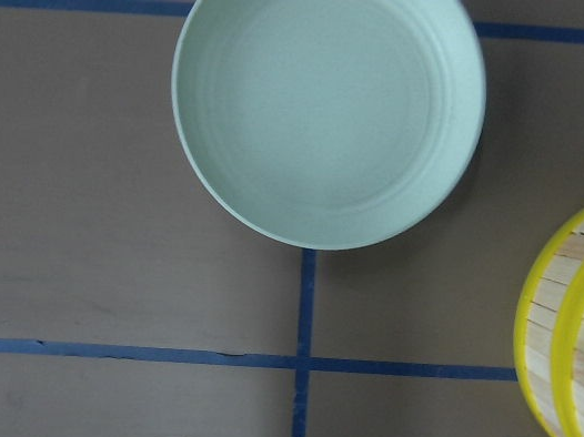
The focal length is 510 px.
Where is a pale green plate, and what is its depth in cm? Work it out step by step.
Position in the image: (330, 115)
Opposite edges: (177, 124), (481, 124)
Size in pixels = 481 - 177 = 304 px
Actual size ≈ 19.2 cm
Depth = focal length * actual size / size in pixels = 510 * 19.2 / 304 = 32.2 cm
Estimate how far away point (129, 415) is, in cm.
37.3
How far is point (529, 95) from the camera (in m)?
0.35
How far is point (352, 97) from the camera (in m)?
0.35
